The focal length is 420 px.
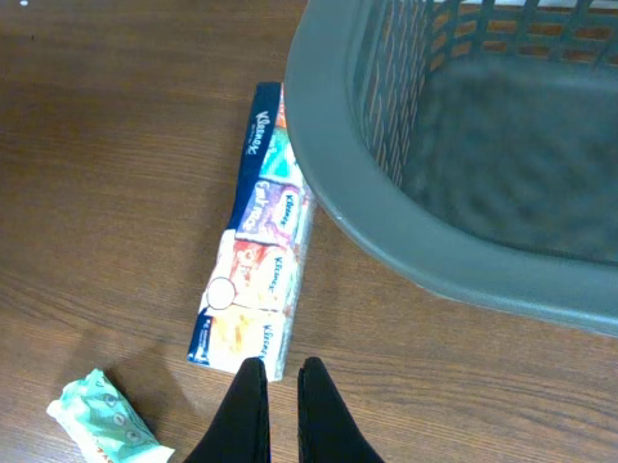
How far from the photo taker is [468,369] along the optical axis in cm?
35.3

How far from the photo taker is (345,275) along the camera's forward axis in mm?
392

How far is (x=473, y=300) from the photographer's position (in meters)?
0.107

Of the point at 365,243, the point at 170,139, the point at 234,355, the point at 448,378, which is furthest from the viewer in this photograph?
the point at 170,139

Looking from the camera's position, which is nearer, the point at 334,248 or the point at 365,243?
the point at 365,243

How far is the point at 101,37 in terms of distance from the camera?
1.720ft

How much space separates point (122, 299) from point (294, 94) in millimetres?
359

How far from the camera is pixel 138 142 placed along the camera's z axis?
18.49 inches

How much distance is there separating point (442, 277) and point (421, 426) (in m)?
0.288

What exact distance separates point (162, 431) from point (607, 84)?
1.663ft

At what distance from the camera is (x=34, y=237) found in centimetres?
45.3

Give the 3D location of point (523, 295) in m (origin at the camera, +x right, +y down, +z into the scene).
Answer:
(0.052, 0.016, 0.103)

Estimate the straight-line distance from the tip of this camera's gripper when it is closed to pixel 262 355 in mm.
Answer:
242

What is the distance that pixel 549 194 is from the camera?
356mm

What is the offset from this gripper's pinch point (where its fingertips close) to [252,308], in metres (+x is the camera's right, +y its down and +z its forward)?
(-0.042, 0.028, 0.241)

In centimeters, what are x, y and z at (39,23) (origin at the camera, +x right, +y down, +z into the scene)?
(-36.1, -27.8, 54.8)

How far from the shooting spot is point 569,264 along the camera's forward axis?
0.103 metres

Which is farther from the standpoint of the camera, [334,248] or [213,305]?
[334,248]

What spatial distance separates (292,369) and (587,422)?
0.240 m

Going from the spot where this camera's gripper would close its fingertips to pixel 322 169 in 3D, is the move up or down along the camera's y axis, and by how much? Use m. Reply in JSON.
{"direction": "up", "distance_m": 0.052}

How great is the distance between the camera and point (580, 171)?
35.8 centimetres

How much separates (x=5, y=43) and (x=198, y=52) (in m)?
0.283

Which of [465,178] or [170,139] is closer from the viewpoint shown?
[465,178]

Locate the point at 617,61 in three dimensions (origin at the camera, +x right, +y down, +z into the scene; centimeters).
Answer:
(26.7, -14.8, 36.4)

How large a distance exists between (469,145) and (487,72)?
7.7 cm

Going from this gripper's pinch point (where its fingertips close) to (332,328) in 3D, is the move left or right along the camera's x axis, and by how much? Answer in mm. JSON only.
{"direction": "right", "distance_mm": 24}

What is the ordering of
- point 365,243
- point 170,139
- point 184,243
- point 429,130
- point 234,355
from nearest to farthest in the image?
1. point 365,243
2. point 234,355
3. point 429,130
4. point 184,243
5. point 170,139
